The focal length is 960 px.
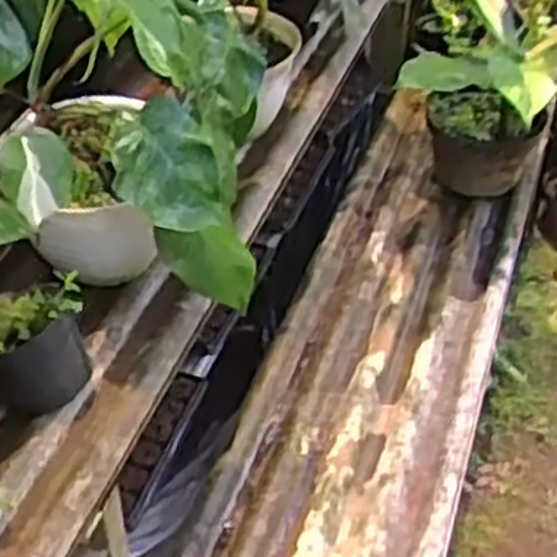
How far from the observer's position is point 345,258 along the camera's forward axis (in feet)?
5.804

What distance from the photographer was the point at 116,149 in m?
0.971

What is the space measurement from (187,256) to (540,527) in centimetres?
108.7

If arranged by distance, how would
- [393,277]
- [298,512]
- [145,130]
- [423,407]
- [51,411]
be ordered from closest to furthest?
[145,130], [51,411], [298,512], [423,407], [393,277]

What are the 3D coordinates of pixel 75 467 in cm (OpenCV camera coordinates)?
(-22.2, 20.5, 105.4)

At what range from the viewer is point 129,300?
1.233 m

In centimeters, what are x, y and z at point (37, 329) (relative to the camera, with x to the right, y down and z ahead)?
(-27.0, 5.7, 107.0)

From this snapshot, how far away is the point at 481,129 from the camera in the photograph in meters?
1.849

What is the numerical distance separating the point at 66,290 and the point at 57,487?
0.211 meters

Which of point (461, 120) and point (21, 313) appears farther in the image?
point (461, 120)

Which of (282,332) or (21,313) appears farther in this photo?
(282,332)

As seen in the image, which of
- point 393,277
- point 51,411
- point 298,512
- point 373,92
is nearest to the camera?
point 51,411

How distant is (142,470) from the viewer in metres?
1.357

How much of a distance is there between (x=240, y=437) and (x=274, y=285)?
446 millimetres

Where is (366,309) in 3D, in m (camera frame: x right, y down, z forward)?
(0.151, 0.052, 1.676)

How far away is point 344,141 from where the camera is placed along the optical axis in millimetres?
2039

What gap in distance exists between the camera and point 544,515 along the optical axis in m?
1.874

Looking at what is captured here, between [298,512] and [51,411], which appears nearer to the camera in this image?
[51,411]

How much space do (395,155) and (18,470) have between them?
1201mm

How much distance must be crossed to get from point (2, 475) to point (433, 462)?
0.665 m

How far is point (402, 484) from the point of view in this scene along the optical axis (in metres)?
1.403

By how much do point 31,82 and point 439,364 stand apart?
81.2 centimetres

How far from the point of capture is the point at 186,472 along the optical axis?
1473 millimetres
